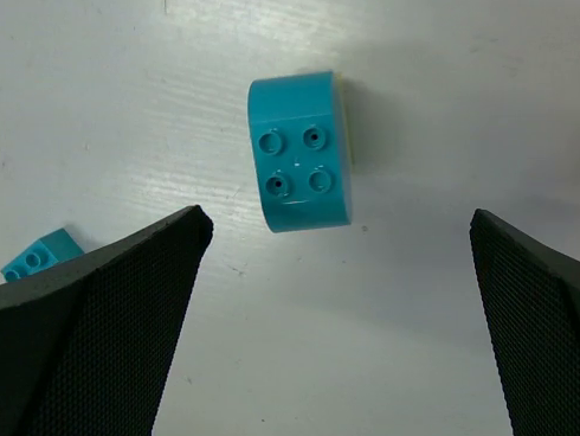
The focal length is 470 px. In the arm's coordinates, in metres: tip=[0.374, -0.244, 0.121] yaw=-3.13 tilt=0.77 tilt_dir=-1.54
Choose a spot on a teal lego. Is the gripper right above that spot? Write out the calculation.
Teal lego: at (297, 116)
Going straight down, the gripper lands at: (340, 201)
Gap right in the picture ≈ -0.016 m
Gap up in the picture ≈ 0.032 m
Picture right, in the arm's axes = (cos(yaw), sin(yaw)) = (cos(-3.13), sin(-3.13)) = (-1.000, -0.012)
Picture up, in the arm's axes = (-sin(yaw), cos(yaw)) = (0.012, -1.000)
Move = gap right × picture right + gap up × picture up = -0.016 × (-1.000, -0.012) + 0.032 × (0.012, -1.000) = (0.016, -0.032) m
Target = tip + move = (0.374, -0.244) + (0.016, -0.032) = (0.390, -0.276) m
Distance to move = √(0.016² + (-0.032)²) = 0.036 m
Lined up (within 0.02 m)? 0.036 ≥ 0.02, so no
